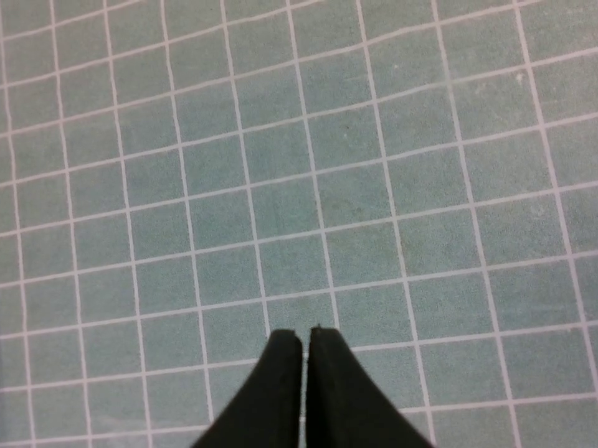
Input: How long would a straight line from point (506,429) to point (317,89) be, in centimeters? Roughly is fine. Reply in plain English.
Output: About 24 cm.
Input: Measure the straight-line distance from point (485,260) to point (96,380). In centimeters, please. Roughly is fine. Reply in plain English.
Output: I'd say 28 cm.
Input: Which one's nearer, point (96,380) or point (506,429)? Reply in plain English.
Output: Point (506,429) is the nearer one.
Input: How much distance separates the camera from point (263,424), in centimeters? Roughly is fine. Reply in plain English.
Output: That's 8 cm.
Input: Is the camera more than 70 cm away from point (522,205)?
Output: no
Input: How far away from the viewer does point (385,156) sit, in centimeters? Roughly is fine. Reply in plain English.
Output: Close to 36 cm.
